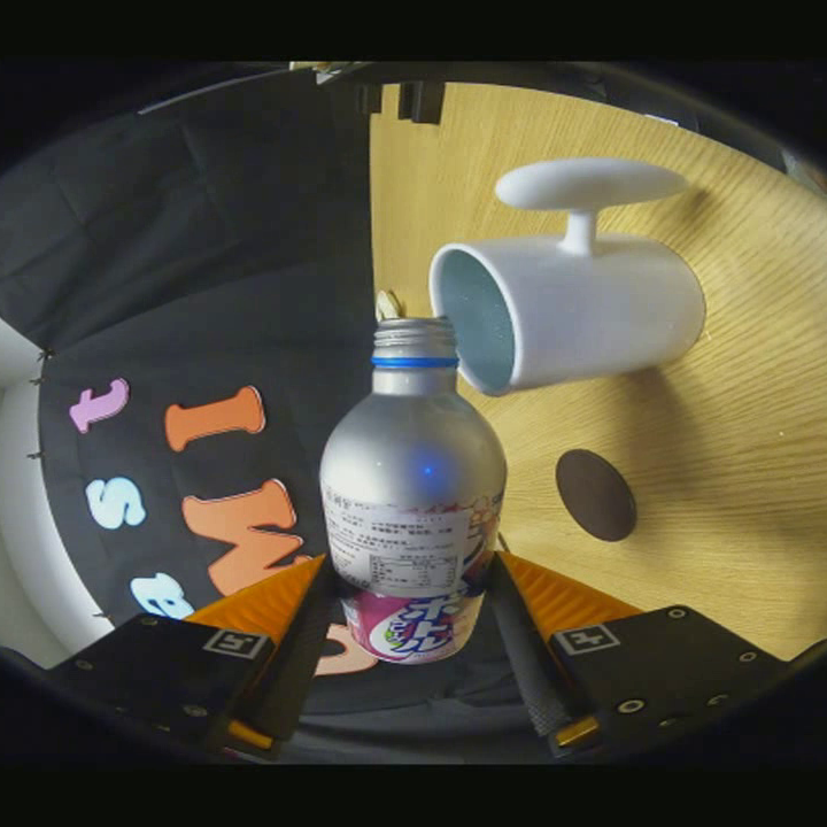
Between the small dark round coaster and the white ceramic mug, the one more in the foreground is the white ceramic mug.
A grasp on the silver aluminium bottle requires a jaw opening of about 56 millimetres.
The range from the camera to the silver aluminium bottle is 101 millimetres.
